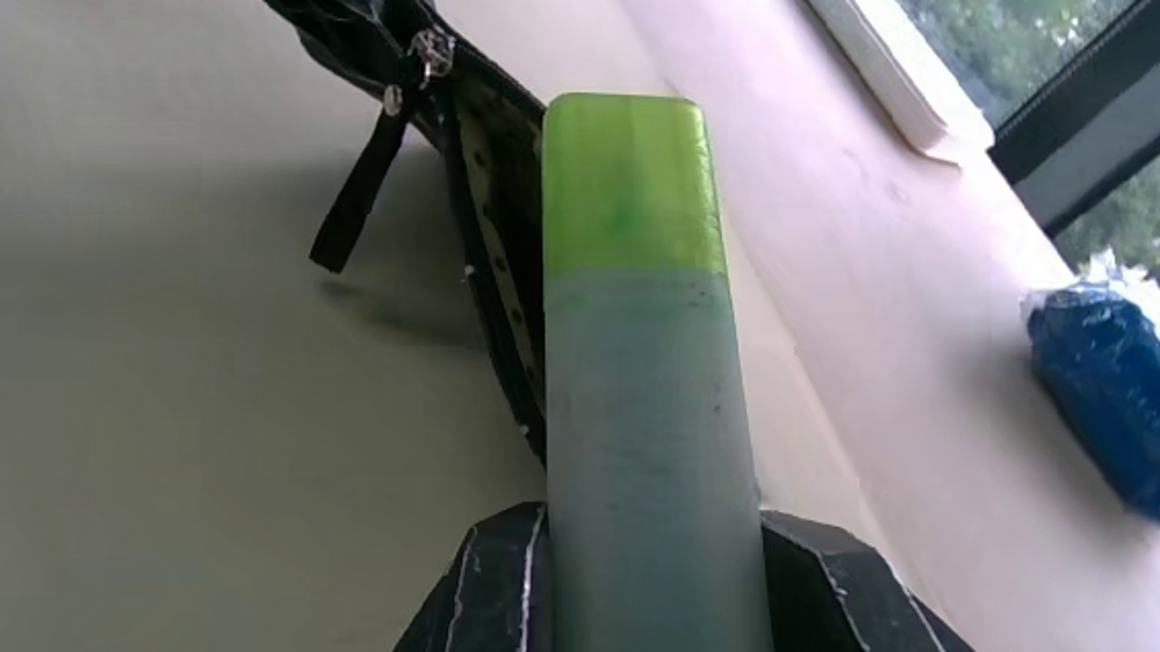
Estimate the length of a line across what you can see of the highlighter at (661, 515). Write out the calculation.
Actual span ≈ 2.3 cm
Endpoints: (550, 520), (758, 511)
Span in pixels = √((758 − 550)² + (520 − 511)²) = 208 px
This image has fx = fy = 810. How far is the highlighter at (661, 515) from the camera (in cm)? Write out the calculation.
Depth = focal length × actual span / span in pixels = 810 × 2.3 / 208 = 9.0 cm
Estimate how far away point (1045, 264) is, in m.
0.587
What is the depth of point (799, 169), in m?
0.448
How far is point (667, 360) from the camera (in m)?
0.097
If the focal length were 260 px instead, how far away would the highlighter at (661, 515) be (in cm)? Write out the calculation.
Depth = focal length × actual span / span in pixels = 260 × 2.3 / 208 = 2.9 cm
